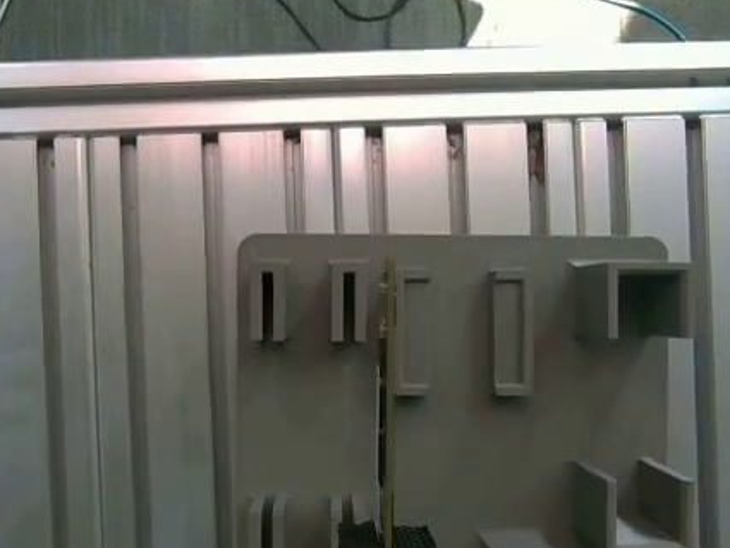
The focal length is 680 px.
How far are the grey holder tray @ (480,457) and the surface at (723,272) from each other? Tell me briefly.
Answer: Estimated: 15.2 cm.
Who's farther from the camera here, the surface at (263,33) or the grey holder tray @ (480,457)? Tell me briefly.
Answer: Looks like the surface at (263,33).
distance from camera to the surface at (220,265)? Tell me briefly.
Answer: Roughly 32.8 cm from the viewpoint.
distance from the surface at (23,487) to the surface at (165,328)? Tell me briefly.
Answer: ~10.2 cm
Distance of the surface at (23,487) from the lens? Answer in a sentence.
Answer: It's 31.6 cm away.
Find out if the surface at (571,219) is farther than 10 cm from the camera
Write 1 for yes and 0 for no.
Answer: 1
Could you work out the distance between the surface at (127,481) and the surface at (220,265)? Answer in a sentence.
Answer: I get 11.3 cm.
